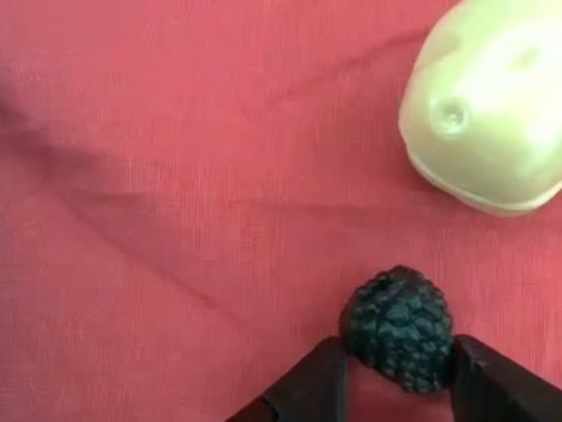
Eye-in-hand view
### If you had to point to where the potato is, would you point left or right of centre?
right

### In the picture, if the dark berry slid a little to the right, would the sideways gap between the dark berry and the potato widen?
no

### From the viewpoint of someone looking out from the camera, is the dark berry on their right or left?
right

